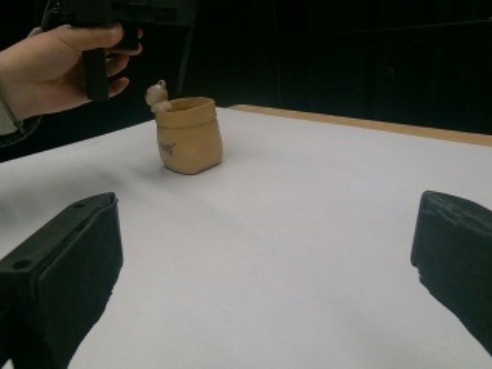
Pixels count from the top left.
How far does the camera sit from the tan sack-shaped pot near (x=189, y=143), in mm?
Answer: 384
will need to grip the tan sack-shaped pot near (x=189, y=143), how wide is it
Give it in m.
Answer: 0.073
